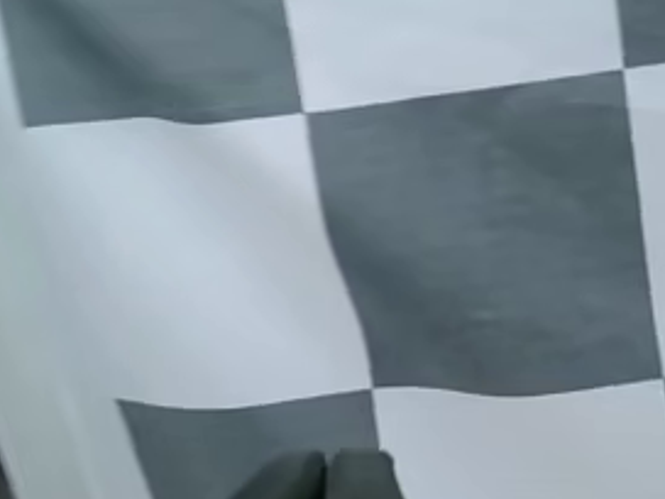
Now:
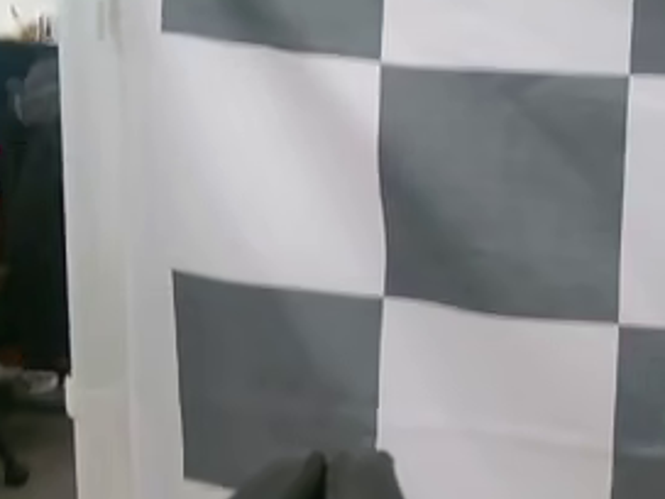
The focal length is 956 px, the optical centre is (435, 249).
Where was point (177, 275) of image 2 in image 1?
[124, 404]
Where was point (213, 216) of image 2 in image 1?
[147, 331]
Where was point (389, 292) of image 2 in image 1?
[379, 383]
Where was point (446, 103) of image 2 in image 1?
[397, 146]
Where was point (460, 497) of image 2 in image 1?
out of view
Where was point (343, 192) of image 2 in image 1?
[295, 275]
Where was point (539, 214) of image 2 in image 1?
[540, 259]
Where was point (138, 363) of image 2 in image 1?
out of view
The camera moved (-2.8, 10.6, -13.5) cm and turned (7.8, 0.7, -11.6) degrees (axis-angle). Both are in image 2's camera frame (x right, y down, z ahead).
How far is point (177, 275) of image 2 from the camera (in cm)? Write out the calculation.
Match in image 1: (124, 404)
Lens distortion: small
Without the rotation = (124, 404) rotated by (-7.8, -0.7, 11.6) degrees = (63, 471)
Disparity in y = 471 − 275 = 196 px
Pixels from centre = 471 − 249 = 222 px
Depth = (focal length × move down − pixels from centre × move ahead) / disparity = (956 × 10.6 − 222 × (-13.5)) / 196 = (10133.6 − (-2997)) / 196 = 13130.6 / 196 = 67.0 cm
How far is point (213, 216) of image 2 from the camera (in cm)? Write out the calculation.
Match in image 1: (147, 331)
Lens distortion: small
Without the rotation = (147, 331) rotated by (-7.8, -0.7, 11.6) degrees = (105, 401)
Disparity in y = 401 − 216 = 185 px
Pixels from centre = 401 − 249 = 152 px
Depth = (focal length × move down − pixels from centre × move ahead) / disparity = (956 × 10.6 − 152 × (-13.5)) / 185 = (10133.6 − (-2052)) / 185 = 12185.6 / 185 = 65.9 cm
